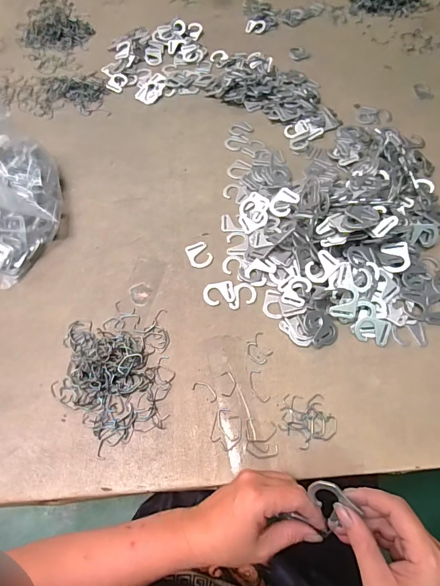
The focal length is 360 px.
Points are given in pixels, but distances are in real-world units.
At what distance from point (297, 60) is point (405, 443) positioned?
773mm

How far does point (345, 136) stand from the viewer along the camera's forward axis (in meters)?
0.649

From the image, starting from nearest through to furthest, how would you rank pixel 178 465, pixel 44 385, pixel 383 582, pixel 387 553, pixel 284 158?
pixel 383 582 → pixel 387 553 → pixel 178 465 → pixel 44 385 → pixel 284 158

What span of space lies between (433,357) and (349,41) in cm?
74.5

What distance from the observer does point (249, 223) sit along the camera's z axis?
57.5cm

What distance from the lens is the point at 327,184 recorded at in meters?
0.590

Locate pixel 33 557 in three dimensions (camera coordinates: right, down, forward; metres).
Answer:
(-0.153, 0.217, 0.296)

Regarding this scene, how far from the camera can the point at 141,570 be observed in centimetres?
30.7

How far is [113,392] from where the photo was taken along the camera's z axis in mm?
457

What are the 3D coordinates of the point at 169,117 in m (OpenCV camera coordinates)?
(-0.101, -0.350, 0.716)

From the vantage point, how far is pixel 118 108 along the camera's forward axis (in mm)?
736

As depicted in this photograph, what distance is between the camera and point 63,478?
1.369 feet

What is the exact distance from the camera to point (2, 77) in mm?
798

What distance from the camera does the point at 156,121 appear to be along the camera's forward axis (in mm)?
711

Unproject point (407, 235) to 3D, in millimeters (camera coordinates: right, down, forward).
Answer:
(285, -88, 546)

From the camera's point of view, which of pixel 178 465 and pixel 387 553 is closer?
pixel 387 553

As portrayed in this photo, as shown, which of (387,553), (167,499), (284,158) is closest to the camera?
(387,553)

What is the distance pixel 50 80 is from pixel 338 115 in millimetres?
616

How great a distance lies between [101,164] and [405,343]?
0.585 meters

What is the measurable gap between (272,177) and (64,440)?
1.619ft

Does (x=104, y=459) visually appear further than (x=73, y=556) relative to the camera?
Yes

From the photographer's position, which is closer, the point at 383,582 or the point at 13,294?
the point at 383,582

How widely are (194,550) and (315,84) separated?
81.1cm
